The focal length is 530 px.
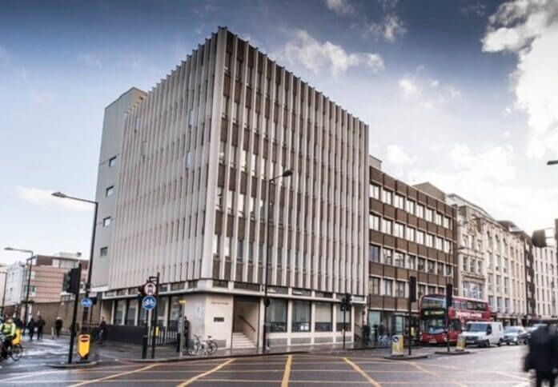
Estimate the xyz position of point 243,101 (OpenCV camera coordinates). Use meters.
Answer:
(-2.54, -6.61, 38.47)

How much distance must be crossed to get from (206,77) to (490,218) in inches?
2149

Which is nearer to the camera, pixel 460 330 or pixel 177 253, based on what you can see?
pixel 177 253

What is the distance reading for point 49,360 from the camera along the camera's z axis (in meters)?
23.4

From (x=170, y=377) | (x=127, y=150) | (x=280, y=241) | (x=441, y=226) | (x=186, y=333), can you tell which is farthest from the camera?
(x=441, y=226)

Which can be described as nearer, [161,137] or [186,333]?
[186,333]

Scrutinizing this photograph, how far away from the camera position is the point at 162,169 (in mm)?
41656

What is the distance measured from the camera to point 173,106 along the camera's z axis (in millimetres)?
42094

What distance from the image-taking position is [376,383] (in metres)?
15.6

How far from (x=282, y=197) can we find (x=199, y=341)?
14.6 m

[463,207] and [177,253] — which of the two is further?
[463,207]

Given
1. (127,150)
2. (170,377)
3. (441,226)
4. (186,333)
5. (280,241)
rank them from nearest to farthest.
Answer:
(170,377), (186,333), (280,241), (127,150), (441,226)

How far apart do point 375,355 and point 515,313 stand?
2318 inches

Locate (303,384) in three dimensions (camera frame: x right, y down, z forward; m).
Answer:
(0.71, 5.44, 15.20)

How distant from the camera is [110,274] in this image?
46438mm

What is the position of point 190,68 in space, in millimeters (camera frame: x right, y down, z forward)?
(-6787, -9570, 40750)

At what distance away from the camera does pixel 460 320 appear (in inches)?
1785

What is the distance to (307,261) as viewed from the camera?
41.4 meters

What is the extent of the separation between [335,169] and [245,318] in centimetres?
1604

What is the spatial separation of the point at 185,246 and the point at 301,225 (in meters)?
9.93

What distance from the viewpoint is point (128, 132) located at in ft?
160

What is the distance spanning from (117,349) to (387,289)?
97.9 feet

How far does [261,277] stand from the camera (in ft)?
121
